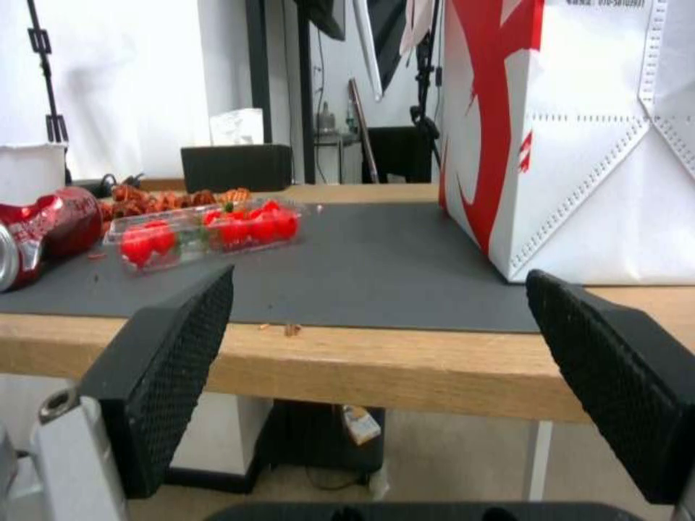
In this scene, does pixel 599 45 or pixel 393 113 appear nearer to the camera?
pixel 599 45

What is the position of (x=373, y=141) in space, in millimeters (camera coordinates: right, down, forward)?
(199, -715, 2790)

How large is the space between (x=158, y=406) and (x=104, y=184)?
911 mm

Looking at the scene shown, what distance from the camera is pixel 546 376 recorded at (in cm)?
18.5

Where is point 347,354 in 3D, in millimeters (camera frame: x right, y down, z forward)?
(-1, 42, 211)

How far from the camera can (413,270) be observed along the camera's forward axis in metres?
0.321

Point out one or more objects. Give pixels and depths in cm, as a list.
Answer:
- bag (579, 145): 25.8 cm

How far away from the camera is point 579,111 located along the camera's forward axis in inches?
9.99

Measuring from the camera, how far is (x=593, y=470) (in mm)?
1173

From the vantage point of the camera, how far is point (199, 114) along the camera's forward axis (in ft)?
2.825

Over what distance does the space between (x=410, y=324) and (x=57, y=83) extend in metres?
1.127

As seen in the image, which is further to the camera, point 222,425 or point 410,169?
point 410,169

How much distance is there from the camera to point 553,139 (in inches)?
10.13

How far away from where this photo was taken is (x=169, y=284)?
31.9 cm

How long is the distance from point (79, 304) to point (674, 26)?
47.4 centimetres

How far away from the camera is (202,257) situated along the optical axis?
0.371 m

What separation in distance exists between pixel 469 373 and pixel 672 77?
227mm

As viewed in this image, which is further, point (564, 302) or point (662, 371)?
point (564, 302)
